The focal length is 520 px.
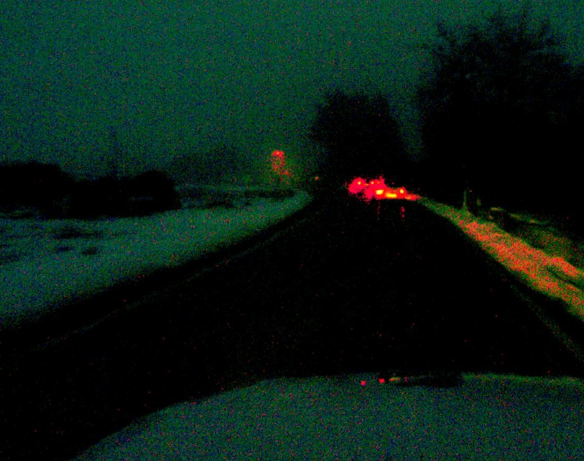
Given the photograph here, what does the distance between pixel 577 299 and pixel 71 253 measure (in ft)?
30.5

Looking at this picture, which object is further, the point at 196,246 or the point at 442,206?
the point at 442,206

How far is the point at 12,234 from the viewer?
48.5 ft

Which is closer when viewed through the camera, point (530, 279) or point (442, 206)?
point (530, 279)

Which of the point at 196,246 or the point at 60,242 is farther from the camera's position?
the point at 60,242

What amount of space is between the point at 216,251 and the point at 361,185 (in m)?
31.9

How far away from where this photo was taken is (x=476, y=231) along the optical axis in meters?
12.6

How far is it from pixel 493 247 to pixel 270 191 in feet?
81.9

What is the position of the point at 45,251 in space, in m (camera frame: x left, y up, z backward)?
(4.70, -0.33, -12.12)

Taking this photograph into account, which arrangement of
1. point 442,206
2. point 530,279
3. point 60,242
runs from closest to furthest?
1. point 530,279
2. point 60,242
3. point 442,206

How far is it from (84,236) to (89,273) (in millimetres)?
5177

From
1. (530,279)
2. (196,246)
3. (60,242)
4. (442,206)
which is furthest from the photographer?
(442,206)

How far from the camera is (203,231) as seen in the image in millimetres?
15813

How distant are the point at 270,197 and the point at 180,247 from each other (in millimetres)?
19437

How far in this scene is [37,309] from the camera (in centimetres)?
697

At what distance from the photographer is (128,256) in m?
10.7

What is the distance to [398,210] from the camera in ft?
87.1

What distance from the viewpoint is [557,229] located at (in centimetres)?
844

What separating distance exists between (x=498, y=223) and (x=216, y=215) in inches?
409

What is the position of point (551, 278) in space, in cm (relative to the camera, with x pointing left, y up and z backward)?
(-352, -67, -659)

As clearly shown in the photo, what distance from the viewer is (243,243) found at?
44.0ft

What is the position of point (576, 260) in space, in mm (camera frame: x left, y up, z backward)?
(-4244, -487, -7148)

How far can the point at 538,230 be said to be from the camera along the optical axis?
9226mm
